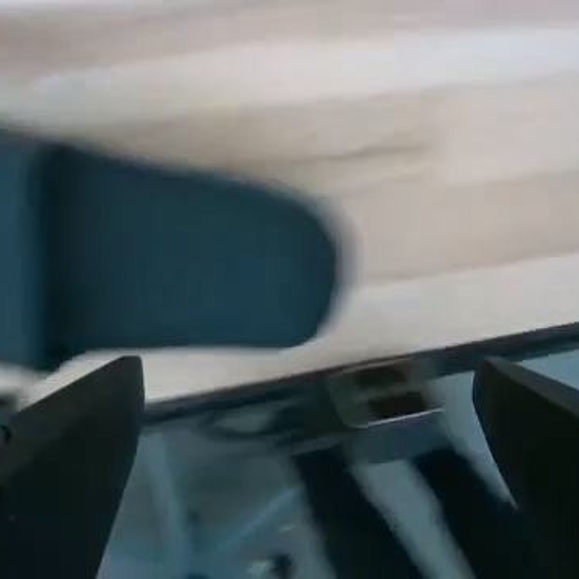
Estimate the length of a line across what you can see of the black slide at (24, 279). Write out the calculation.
True size ~ 8.4 cm
Endpoints: (7, 361), (55, 141)
Size in the image = sqrt((55 - 7)**2 + (361 - 141)**2) = 225 px
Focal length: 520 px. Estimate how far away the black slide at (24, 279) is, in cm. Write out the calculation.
Distance = focal length * true size / size in the image = 520 * 8.4 / 225 = 19.4 cm
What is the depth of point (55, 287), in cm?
20.0
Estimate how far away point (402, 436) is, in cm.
25.6
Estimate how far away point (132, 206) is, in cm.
20.9
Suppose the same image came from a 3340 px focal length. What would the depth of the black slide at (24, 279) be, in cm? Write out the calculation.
Distance = focal length * true size / size in the image = 3340 * 8.4 / 225 = 124.7 cm
